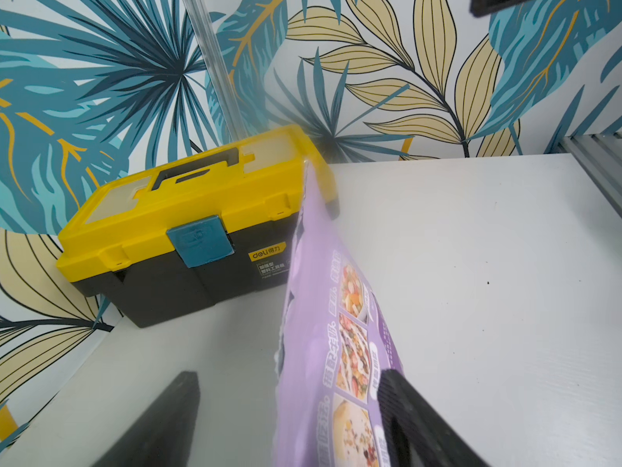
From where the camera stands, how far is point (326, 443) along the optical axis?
0.112m

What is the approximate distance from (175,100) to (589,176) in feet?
2.594

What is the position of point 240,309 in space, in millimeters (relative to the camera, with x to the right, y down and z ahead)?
(-111, 111, 395)

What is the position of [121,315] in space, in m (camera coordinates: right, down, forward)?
(-0.346, 0.139, 0.446)

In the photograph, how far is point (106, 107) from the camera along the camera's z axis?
41.6 centimetres

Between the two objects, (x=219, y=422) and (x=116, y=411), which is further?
(x=116, y=411)

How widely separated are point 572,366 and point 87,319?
62.8 centimetres

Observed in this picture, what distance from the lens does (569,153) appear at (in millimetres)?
548

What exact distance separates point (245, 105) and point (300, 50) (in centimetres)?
20.3

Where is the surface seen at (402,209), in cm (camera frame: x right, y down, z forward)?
(16.7, -4.2, 50.3)

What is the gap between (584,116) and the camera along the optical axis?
0.547 metres

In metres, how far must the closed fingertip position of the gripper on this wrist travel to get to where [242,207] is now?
0.237

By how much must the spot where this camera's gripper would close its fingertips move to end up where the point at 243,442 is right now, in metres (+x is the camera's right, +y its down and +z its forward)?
(-0.063, 0.154, 0.173)

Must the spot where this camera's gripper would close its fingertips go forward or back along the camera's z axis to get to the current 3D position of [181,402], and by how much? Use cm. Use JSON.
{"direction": "back", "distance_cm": 1.8}

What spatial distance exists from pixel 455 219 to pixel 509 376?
241 millimetres

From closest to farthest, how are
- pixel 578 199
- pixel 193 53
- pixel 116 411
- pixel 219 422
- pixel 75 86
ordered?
1. pixel 219 422
2. pixel 116 411
3. pixel 75 86
4. pixel 578 199
5. pixel 193 53

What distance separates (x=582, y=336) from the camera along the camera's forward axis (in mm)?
300

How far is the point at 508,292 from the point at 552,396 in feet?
0.376

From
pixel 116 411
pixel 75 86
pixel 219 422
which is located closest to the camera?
pixel 219 422

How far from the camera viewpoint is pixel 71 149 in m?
0.368

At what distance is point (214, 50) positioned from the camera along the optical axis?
2.032ft

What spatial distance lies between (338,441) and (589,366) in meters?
0.303

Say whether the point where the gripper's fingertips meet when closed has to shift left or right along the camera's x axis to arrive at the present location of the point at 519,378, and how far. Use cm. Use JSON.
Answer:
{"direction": "right", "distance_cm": 21.3}

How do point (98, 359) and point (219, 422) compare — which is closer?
point (219, 422)

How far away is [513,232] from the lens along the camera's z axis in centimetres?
41.9

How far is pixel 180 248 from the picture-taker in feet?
1.019
